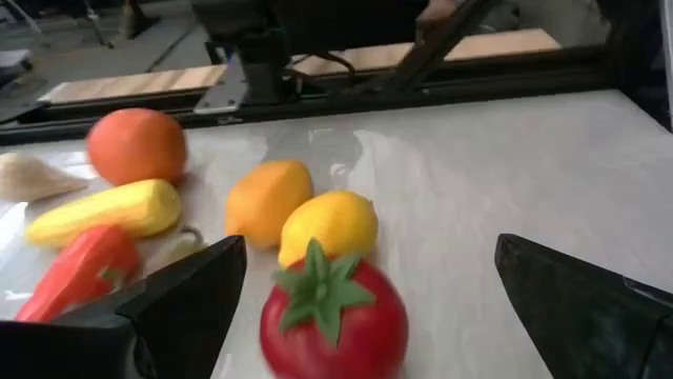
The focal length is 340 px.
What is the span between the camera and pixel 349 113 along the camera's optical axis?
36.3 cm

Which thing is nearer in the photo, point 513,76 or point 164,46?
point 513,76

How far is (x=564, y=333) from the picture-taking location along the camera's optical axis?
79mm

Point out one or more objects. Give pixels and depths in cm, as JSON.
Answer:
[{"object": "red tomato", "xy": [334, 317], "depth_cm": 13.2}, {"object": "yellow lemon", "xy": [328, 223], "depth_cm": 19.0}, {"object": "yellow long vegetable", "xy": [106, 212], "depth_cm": 24.3}, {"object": "orange round fruit", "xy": [138, 145], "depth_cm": 26.6}, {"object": "red pepper", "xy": [79, 267], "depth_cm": 20.3}]

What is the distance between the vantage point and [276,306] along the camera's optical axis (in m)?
0.146

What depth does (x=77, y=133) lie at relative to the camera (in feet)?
1.320

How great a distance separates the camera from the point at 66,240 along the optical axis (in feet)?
0.816

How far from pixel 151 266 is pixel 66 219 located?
0.241 ft

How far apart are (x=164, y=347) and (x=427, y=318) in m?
0.155

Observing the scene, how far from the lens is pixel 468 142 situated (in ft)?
0.992

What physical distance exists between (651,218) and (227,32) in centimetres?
36.2

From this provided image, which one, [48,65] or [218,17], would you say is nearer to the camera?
[218,17]

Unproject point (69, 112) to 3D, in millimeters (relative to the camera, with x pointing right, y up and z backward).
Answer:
(-349, 104, -436)

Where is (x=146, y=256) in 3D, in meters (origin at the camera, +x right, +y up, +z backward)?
(-0.143, -0.047, -0.250)

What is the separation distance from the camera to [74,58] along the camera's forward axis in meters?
3.337

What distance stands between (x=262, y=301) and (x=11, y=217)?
0.276 m

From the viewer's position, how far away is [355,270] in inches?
5.79
